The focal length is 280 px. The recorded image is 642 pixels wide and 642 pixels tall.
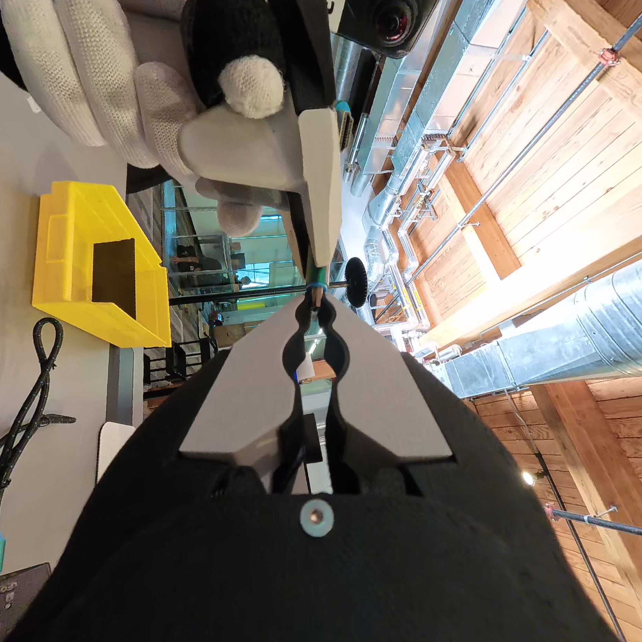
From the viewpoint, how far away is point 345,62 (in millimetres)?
3810

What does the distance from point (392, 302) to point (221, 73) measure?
4012mm

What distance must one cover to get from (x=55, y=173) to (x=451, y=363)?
2513mm

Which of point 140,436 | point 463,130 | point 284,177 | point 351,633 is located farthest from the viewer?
point 463,130

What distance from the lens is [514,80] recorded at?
2397 mm

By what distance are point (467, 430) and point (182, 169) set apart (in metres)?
0.158

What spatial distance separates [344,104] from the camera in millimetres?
124

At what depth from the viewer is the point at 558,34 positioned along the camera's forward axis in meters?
1.852

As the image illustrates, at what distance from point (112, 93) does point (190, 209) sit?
5.481 m

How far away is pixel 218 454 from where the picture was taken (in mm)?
63

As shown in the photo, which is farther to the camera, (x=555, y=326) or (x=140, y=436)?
(x=555, y=326)

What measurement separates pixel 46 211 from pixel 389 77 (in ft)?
11.903

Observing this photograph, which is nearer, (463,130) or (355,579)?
(355,579)

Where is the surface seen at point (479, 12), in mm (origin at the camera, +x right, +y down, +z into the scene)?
(1095, -2137, 2010)

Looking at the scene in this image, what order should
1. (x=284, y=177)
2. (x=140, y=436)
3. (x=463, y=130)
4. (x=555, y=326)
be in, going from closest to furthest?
1. (x=140, y=436)
2. (x=284, y=177)
3. (x=555, y=326)
4. (x=463, y=130)

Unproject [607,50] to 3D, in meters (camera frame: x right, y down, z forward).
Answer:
(1.483, -1.395, 1.509)

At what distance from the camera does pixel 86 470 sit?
0.447m

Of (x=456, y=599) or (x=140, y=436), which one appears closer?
(x=456, y=599)

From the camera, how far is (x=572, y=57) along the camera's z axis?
203.8cm

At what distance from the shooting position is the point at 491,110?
8.842 ft

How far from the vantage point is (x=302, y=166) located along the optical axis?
10.7cm

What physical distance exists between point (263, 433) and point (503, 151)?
3.420 meters

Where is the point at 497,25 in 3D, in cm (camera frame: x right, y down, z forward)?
(123.7, -206.8, 203.1)
